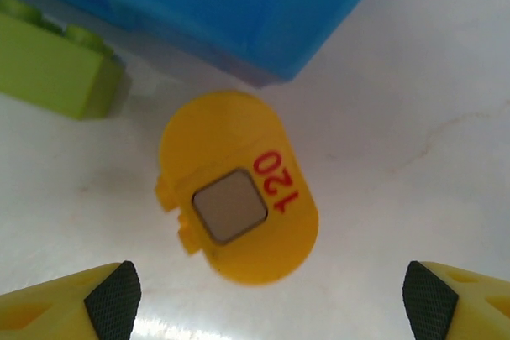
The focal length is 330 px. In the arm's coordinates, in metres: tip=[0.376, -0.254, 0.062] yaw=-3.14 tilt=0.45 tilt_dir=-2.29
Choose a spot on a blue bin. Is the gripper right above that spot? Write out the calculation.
Blue bin: pixel (247, 4)
Spot straight below the gripper: (259, 261)
Gap right in the image ≈ -0.010 m
Gap up in the image ≈ 0.068 m
Image right, in the arm's axes = (cos(yaw), sin(yaw)) = (cos(-3.14), sin(-3.14)) = (-1.000, -0.002)
Image up, in the arm's axes = (-sin(yaw), cos(yaw)) = (0.002, -1.000)
Move = gap right × image right + gap up × image up = -0.010 × (-1.000, -0.002) + 0.068 × (0.002, -1.000) = (0.010, -0.068) m
Target = tip + move = (0.376, -0.254) + (0.010, -0.068) = (0.386, -0.322) m
Length of the move = √(0.010² + (-0.068)²) = 0.069 m
Lined up (within 0.02 m)? 0.069 ≥ 0.02, so no
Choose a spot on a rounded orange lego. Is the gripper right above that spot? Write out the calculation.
Rounded orange lego: pixel (237, 189)
Spot straight below the gripper: (259, 261)
Gap right in the image ≈ -0.007 m
Gap up in the image ≈ 0.024 m
Image right, in the arm's axes = (cos(yaw), sin(yaw)) = (cos(-3.14), sin(-3.14)) = (-1.000, -0.002)
Image up, in the arm's axes = (-sin(yaw), cos(yaw)) = (0.002, -1.000)
Move = gap right × image right + gap up × image up = -0.007 × (-1.000, -0.002) + 0.024 × (0.002, -1.000) = (0.007, -0.024) m
Target = tip + move = (0.376, -0.254) + (0.007, -0.024) = (0.383, -0.278) m
Length of the move = √(0.007² + (-0.024)²) = 0.025 m
Lined up (within 0.02 m)? 0.025 ≥ 0.02, so no
